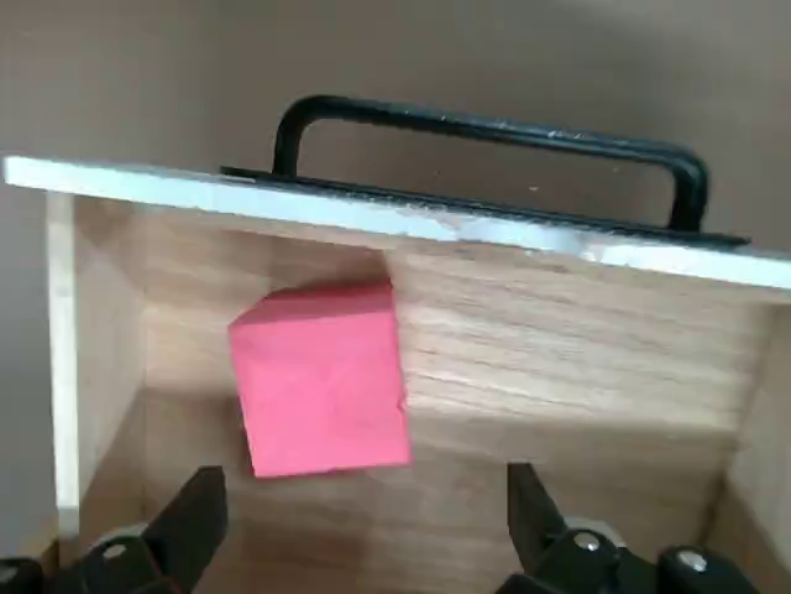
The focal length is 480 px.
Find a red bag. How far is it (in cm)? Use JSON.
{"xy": [325, 379], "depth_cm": 16.4}
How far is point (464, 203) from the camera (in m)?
0.183
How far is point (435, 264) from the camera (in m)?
0.217
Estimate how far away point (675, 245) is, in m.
0.150
